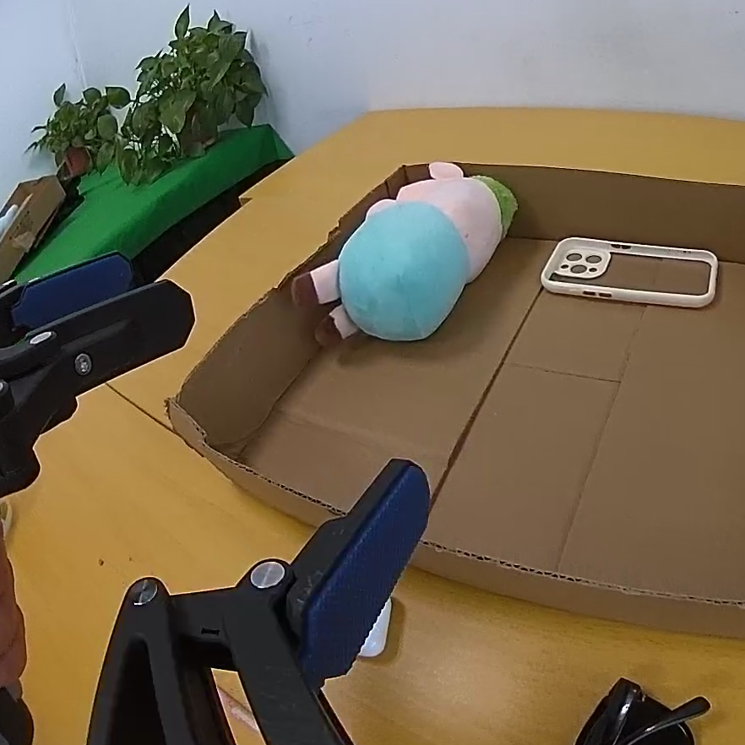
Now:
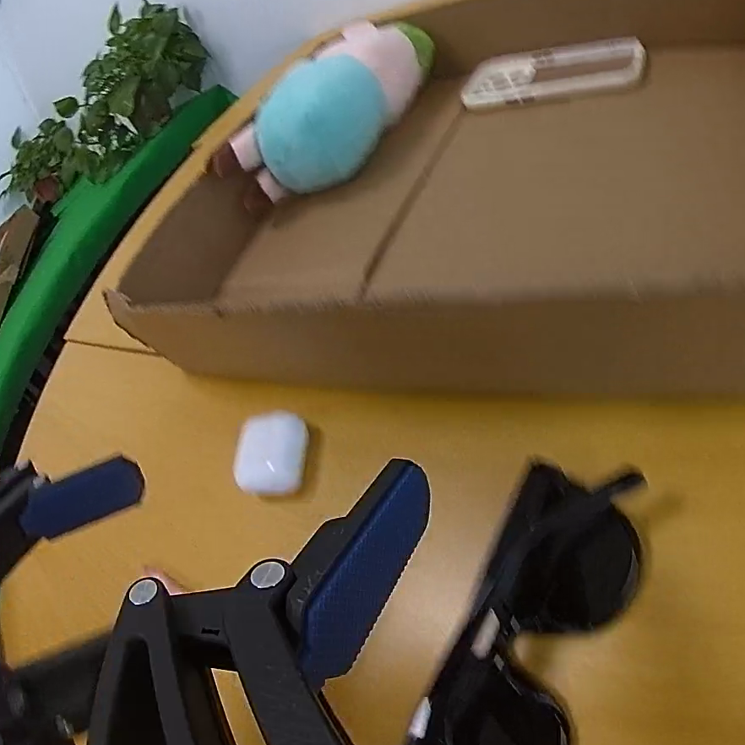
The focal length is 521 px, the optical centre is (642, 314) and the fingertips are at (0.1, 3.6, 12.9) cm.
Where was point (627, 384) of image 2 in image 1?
[698, 631]
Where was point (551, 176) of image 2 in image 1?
[629, 401]
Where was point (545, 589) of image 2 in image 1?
out of view
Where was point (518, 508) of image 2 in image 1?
[600, 708]
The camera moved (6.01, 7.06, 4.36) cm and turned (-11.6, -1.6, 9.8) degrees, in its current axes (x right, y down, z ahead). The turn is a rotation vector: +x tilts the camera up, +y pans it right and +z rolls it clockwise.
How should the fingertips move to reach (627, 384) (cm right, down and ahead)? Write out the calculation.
Match in image 1: (698, 631)
Lens distortion: too large to triangulate
Depth ≈ 19.5 cm
Right of the camera = (x - centre x) · depth / focal length = (627 - 642) · 19.5 / 521 = -0.6 cm
Down from the camera = (y - centre y) · depth / focal length = (384 - 314) · 19.5 / 521 = 2.6 cm
Offset = (right, down, depth) - fingertips = (-0.6, 2.6, 19.5) - (0.1, 3.6, 12.9) = (-0.7, -1.0, 6.6) cm
Between the fingers? no
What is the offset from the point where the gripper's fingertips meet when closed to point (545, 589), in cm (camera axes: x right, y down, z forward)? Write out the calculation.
Match in image 1: out of view, so can't triangulate
Depth ≈ 15.8 cm
Right of the camera ≈ -3.3 cm
Down from the camera ≈ 9.4 cm
Offset = (right, down, depth) - fingertips = (-3.3, 9.4, 15.8) - (0.1, 3.6, 12.9) = (-3.4, 5.8, 2.9) cm
Between the fingers? no
